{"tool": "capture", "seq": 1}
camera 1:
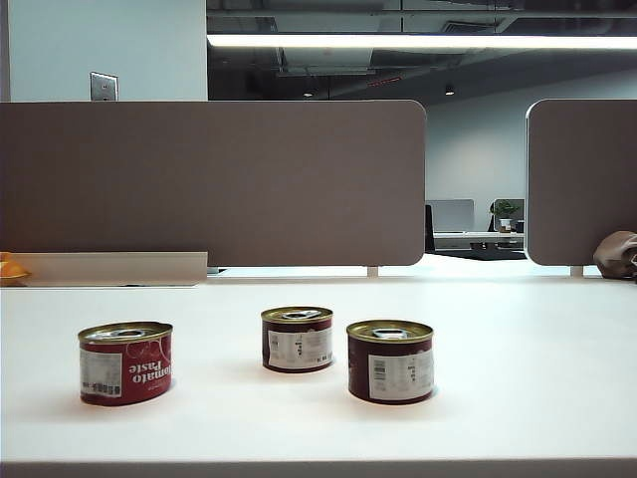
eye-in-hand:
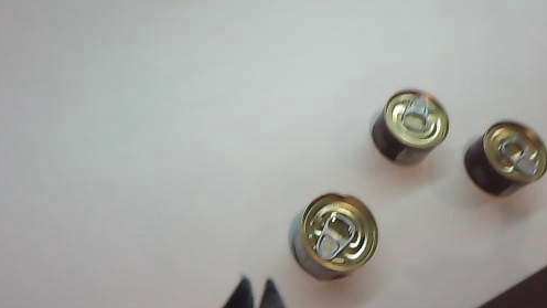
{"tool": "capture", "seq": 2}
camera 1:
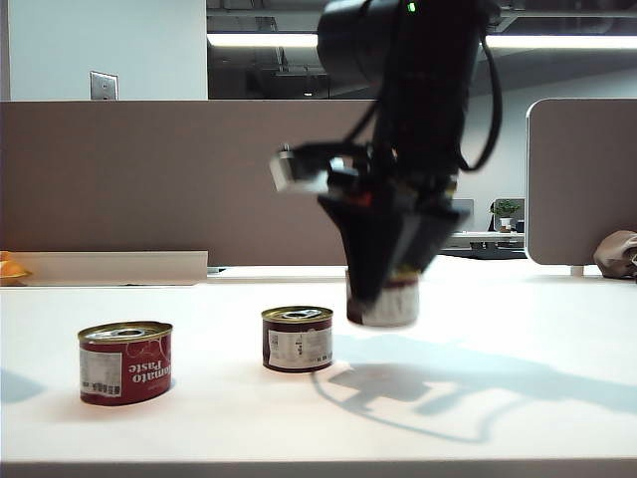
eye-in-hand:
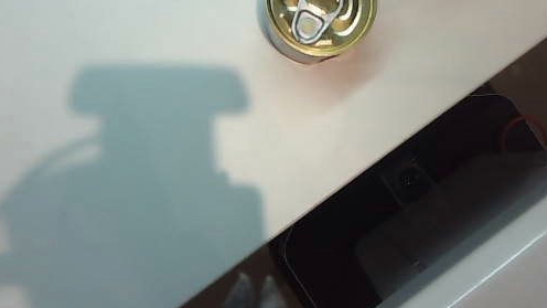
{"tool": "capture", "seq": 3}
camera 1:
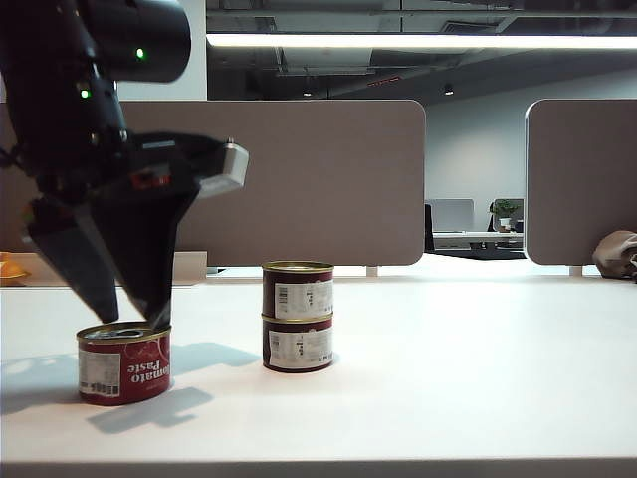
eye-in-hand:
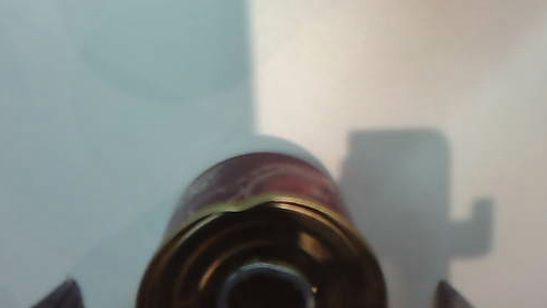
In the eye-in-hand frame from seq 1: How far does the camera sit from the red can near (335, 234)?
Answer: 13.3 inches.
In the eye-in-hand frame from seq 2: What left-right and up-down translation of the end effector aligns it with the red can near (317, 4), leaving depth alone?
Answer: Right 0.5 inches, up 0.1 inches.
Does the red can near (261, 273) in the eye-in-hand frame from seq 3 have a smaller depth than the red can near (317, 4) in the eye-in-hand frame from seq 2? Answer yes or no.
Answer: Yes.
